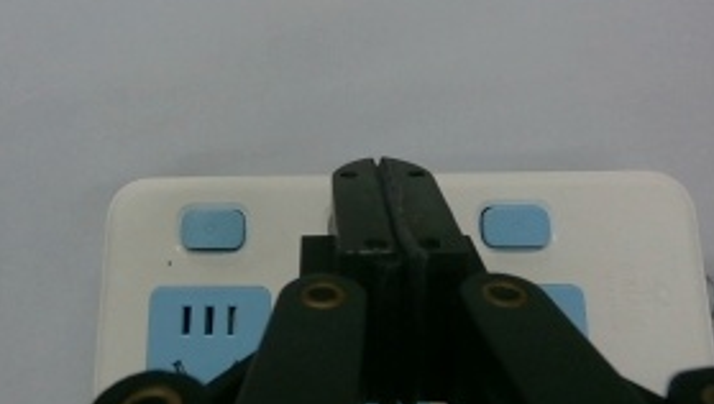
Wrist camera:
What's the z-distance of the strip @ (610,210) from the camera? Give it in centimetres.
About 16.3 centimetres.

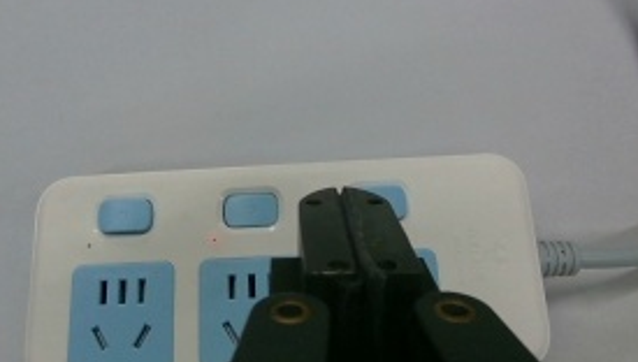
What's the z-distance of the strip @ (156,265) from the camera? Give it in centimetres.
About 16.6 centimetres.

